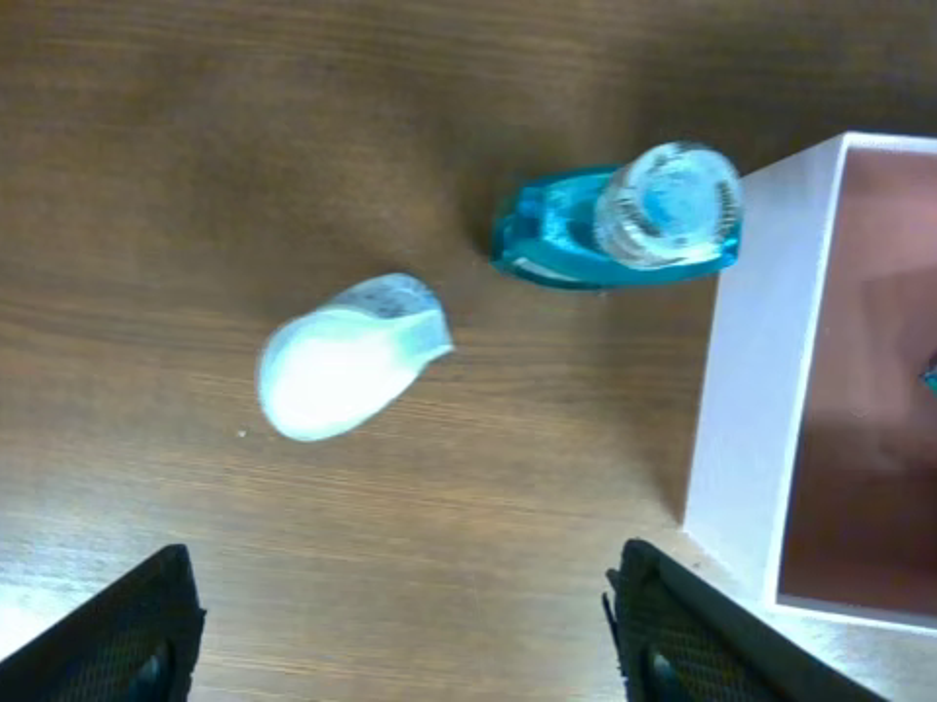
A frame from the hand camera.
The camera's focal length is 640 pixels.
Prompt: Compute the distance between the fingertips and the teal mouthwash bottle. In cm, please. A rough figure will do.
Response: 12

